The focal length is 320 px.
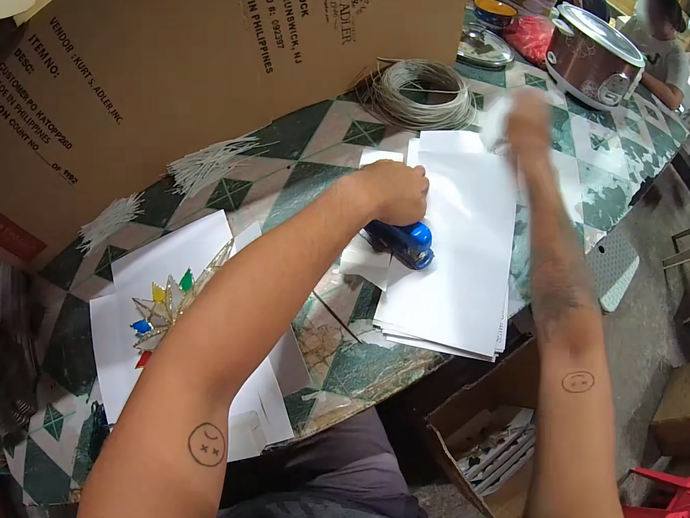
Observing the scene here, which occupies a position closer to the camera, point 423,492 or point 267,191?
point 267,191

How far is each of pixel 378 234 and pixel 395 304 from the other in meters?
0.100

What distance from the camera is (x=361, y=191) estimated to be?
31.9 centimetres

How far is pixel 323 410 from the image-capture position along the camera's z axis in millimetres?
355

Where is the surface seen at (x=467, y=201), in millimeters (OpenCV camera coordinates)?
(185, -87, 448)

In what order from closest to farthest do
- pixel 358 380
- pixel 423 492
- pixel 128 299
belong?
1. pixel 358 380
2. pixel 128 299
3. pixel 423 492

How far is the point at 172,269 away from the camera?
0.430m

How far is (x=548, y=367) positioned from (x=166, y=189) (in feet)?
2.095

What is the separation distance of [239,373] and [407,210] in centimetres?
24.2

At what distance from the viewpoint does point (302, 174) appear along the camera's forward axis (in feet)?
1.638

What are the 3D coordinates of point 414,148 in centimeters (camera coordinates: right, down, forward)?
(11.8, -18.6, 50.0)

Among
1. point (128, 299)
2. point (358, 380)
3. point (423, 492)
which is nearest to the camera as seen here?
point (358, 380)

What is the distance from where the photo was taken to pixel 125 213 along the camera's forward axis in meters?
0.484

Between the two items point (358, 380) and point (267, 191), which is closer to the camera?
point (358, 380)

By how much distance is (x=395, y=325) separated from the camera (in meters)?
0.391

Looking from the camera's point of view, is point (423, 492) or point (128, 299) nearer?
point (128, 299)

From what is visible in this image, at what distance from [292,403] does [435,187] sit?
1.212ft

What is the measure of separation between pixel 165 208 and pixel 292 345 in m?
0.339

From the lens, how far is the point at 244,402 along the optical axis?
36.2 centimetres

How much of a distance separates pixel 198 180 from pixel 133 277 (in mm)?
199

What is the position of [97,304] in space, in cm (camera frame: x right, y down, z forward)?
(-40.8, 7.3, 40.1)

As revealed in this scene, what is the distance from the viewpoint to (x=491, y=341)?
0.370 meters

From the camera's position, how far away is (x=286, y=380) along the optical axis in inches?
14.58
